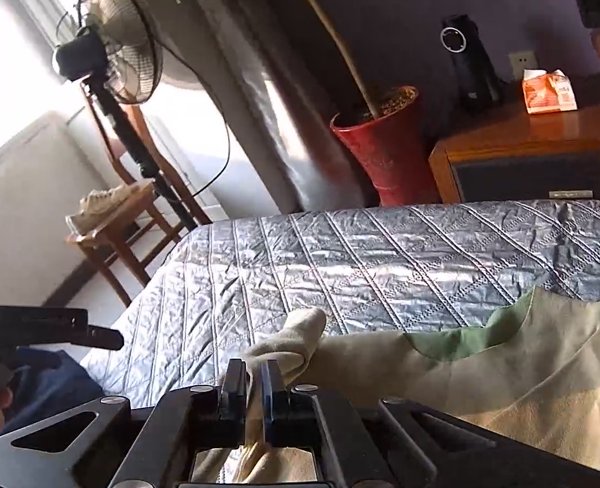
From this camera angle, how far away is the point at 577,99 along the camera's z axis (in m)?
0.760

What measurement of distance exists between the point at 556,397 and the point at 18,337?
37.3cm

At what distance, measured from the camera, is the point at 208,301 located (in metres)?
0.554

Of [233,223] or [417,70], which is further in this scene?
[417,70]

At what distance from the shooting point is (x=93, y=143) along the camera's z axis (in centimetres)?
200.2

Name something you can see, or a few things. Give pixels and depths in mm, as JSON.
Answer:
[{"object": "cream garment", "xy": [546, 391], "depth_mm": 233}, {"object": "standing fan", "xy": [117, 41], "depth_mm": 913}, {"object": "red plant pot", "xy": [387, 149], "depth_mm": 934}]

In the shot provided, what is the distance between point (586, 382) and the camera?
219 mm

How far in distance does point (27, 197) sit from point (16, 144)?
32.0 centimetres

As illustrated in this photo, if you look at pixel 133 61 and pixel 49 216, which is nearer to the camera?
pixel 133 61

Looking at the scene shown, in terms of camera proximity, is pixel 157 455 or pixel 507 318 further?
pixel 507 318

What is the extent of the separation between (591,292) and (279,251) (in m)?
0.403

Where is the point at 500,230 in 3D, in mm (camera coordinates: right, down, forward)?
(214, -18, 397)

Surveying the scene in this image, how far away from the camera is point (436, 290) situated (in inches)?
14.87

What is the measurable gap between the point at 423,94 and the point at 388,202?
0.377 meters

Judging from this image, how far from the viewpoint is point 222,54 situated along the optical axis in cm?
105.7

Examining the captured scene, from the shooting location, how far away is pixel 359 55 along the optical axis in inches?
46.18

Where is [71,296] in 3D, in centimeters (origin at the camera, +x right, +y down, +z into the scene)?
(-132.2, 29.3, 209.0)

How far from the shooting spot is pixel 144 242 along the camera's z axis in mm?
1738
